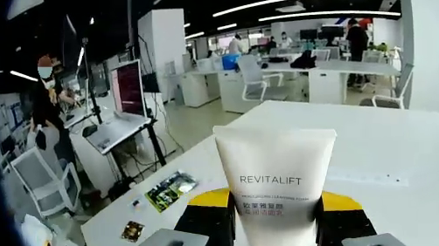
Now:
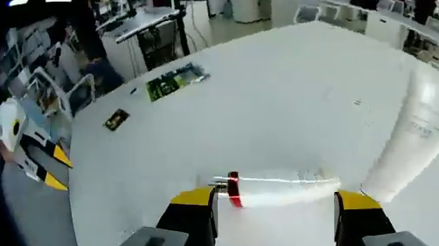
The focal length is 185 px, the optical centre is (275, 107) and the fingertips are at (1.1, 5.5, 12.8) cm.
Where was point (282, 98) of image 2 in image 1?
[264, 187]
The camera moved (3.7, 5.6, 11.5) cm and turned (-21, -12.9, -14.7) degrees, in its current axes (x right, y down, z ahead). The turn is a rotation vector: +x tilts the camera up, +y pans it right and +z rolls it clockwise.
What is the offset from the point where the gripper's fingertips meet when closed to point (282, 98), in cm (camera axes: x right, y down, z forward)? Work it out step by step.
Same point in image 1: (264, 187)
Lens distortion: too large to triangulate
Depth ≈ 36.7 cm
Right of the camera = (x − centre x) × depth ÷ focal length = (282 − 275) × 36.7 ÷ 185 = 1.4 cm
Down from the camera = (y − centre y) × depth ÷ focal length = (98 − 107) × 36.7 ÷ 185 = -1.8 cm
Offset = (right, down, depth) − fingertips = (1.4, -1.8, 36.7) − (1.1, 5.5, 12.8) = (0.3, -7.3, 23.9) cm
If I closed now, would that point be between the fingertips? no
